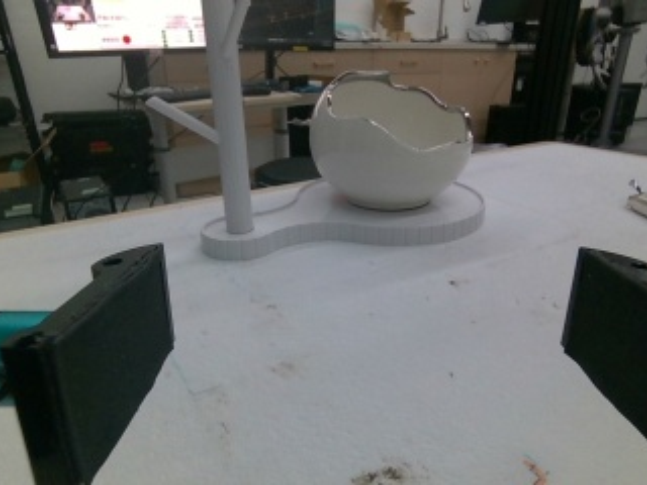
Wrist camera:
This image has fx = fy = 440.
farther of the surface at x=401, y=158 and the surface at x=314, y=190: The surface at x=314, y=190.
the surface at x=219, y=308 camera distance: 25.4cm.
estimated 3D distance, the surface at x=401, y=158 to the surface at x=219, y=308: 16.7cm.
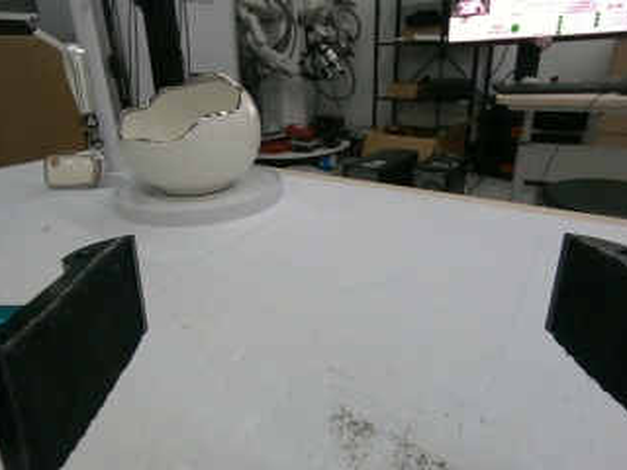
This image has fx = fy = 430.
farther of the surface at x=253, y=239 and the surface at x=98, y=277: The surface at x=253, y=239.
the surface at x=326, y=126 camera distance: 337.4cm.
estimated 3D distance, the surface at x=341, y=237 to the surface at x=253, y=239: 6.9cm.
